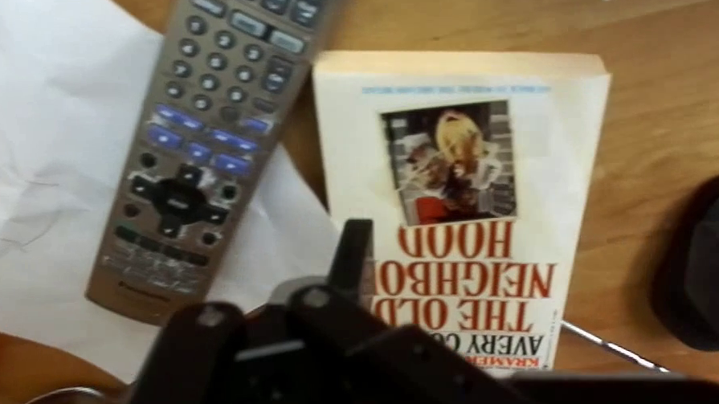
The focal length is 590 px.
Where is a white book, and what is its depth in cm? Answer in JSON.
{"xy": [462, 130], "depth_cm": 22.1}
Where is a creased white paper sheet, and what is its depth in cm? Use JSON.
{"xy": [26, 56], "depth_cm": 21.9}
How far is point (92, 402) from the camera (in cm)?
37.2
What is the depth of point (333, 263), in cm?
13.1
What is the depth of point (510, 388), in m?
0.083
